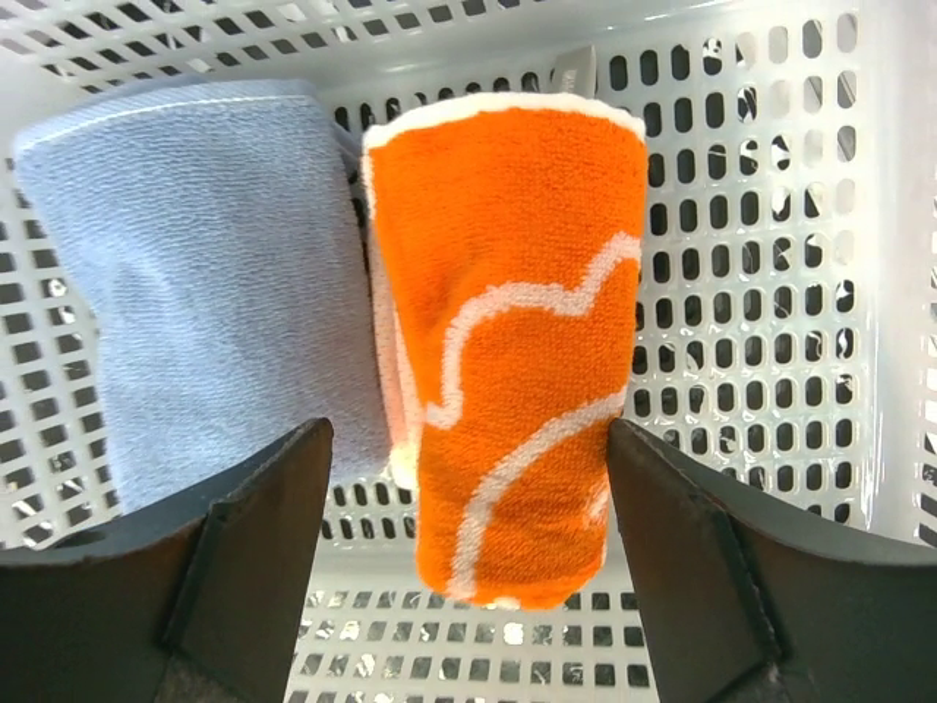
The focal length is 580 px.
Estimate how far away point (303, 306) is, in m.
0.17
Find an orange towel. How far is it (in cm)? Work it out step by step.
Pixel: (505, 196)
Endpoints: (505, 94), (505, 604)
Span in the image = 604 - 94 = 510 px
True span ~ 12.5 cm
Depth = focal length * true span / span in the image = 580 * 12.5 / 510 = 14.2 cm
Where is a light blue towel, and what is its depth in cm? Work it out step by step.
Pixel: (191, 198)
Endpoints: (90, 304), (362, 262)
Span in the image = sqrt((362 - 90)**2 + (304 - 262)**2) = 275 px
True span ~ 8.1 cm
Depth = focal length * true span / span in the image = 580 * 8.1 / 275 = 17.1 cm
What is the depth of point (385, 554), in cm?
23.9
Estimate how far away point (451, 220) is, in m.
0.13
